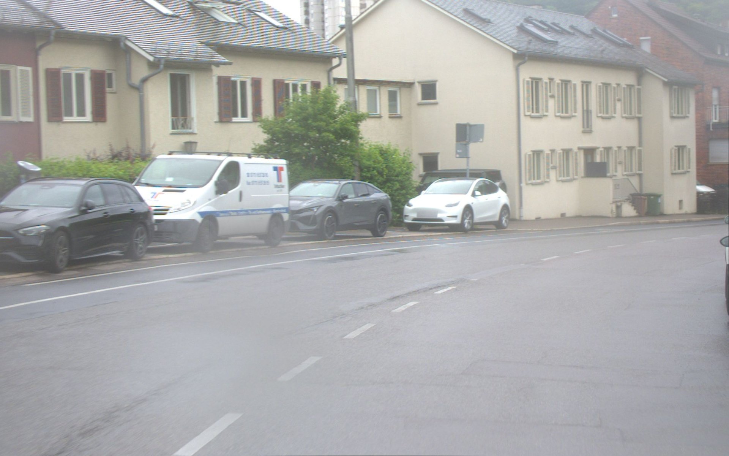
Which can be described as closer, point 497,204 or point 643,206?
point 497,204

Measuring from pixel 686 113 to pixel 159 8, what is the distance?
30.1 meters

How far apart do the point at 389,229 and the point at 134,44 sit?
9537 mm

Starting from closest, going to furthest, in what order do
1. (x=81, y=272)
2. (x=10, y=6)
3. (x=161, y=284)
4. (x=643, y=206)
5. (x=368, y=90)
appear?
(x=161, y=284) → (x=81, y=272) → (x=10, y=6) → (x=368, y=90) → (x=643, y=206)

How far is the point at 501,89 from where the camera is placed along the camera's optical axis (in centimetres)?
5035

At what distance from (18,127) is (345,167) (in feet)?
32.4

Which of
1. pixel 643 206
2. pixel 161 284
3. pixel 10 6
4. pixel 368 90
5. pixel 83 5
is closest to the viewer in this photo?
pixel 161 284

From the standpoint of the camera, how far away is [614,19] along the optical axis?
7323cm

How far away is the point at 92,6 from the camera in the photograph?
37.9 meters

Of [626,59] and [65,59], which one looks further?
[626,59]

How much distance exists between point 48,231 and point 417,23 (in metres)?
33.8

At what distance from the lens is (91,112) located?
36.8 meters

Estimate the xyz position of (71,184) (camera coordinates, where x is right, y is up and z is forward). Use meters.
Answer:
(-4.90, 0.65, 21.94)

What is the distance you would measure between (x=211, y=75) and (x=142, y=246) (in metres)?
16.8

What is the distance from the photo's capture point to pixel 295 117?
122 ft

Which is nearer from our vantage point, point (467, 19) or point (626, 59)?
point (467, 19)

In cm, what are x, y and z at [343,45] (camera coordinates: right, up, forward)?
(-77, 730, 5388)

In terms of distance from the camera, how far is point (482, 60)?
50664mm

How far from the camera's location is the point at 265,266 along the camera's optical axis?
23.3 metres

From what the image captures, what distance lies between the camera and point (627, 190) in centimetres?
5905

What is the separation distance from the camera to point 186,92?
131 ft

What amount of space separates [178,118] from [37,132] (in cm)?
456

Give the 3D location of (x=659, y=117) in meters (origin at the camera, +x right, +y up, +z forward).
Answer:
(14.00, 4.91, 61.17)
